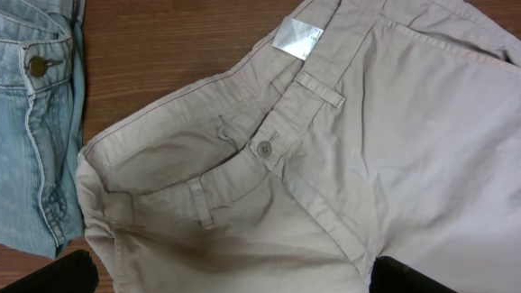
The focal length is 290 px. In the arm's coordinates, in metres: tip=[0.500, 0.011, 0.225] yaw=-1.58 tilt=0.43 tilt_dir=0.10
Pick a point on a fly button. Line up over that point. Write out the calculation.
Fly button: pixel (265, 149)
Where the gripper would land: (242, 186)
Gap right in the picture ≈ 0.025 m
Gap up in the picture ≈ 0.041 m
Picture right, in the arm's axes = (cos(yaw), sin(yaw)) = (cos(-1.58), sin(-1.58)) = (-0.009, -1.000)
Picture up, in the arm's axes = (-sin(yaw), cos(yaw)) = (1.000, -0.009)
Move = gap right * picture right + gap up * picture up = 0.025 * (-0.009, -1.000) + 0.041 * (1.000, -0.009) = (0.041, -0.025) m
Goal = tip + move = (0.500, 0.011) + (0.041, -0.025) = (0.541, -0.014) m
Length of the move = sqrt(0.041^2 + (-0.025)^2) = 0.048 m
Lined up to begin with (within 0.02 m)? 0.048 >= 0.02, so no
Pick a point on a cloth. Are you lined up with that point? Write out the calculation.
Cloth: pixel (13, 106)
Where the gripper would land: (242, 186)
Gap right in the picture ≈ -0.206 m
Gap up in the picture ≈ 0.076 m
Picture right, in the arm's axes = (cos(yaw), sin(yaw)) = (cos(-1.58), sin(-1.58)) = (-0.009, -1.000)
Picture up, in the arm's axes = (-sin(yaw), cos(yaw)) = (1.000, -0.009)
Move = gap right * picture right + gap up * picture up = -0.206 * (-0.009, -1.000) + 0.076 * (1.000, -0.009) = (0.078, 0.205) m
Goal = tip + move = (0.500, 0.011) + (0.078, 0.205) = (0.578, 0.216) m
Length of the move = sqrt(0.078^2 + 0.205^2) = 0.219 m
Lined up (within 0.02 m)? 0.219 >= 0.02, so no
